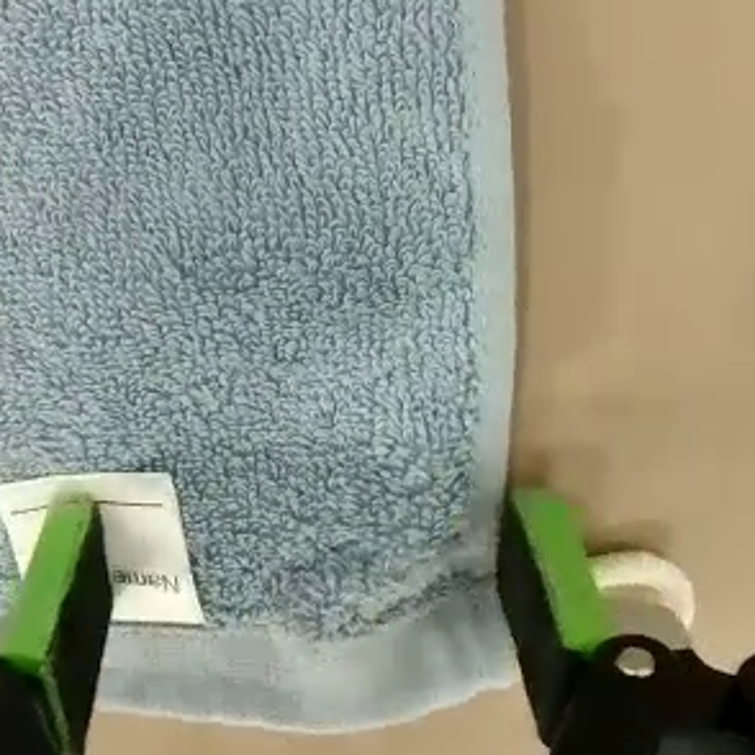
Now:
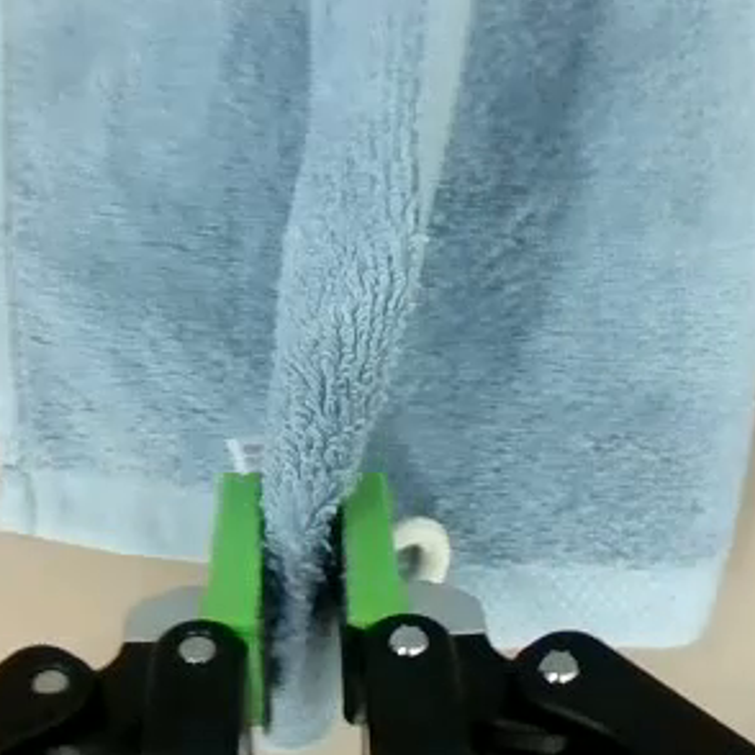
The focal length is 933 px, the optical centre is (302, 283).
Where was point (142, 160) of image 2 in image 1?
out of view
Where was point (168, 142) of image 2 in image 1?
out of view
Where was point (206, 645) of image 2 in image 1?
on the gripper
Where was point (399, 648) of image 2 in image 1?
on the gripper
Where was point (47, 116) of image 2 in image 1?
out of view
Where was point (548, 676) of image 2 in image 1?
on the gripper
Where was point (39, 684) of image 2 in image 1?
on the gripper
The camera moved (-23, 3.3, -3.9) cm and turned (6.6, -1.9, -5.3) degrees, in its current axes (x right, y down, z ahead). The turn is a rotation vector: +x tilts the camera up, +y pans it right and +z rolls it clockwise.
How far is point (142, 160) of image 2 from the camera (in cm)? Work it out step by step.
Match in image 1: out of view, so can't triangulate
Depth by eye ≈ 18.9 cm
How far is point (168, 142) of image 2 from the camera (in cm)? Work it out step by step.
Match in image 1: out of view, so can't triangulate
Depth by eye ≈ 18.8 cm
